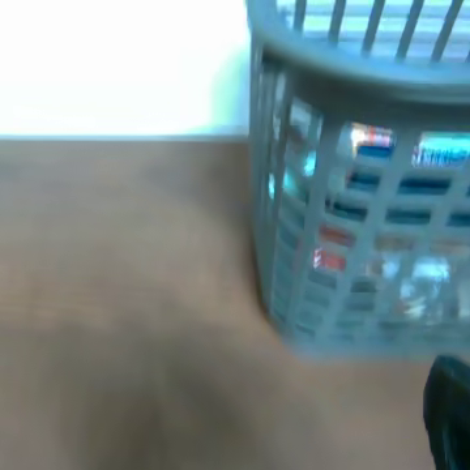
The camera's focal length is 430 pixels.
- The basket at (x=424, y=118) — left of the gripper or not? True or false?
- false
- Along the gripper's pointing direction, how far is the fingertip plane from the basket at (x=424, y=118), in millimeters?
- approx. 117 millimeters
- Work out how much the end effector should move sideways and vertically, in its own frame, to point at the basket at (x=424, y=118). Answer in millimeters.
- 106 millimeters right, 37 millimeters up
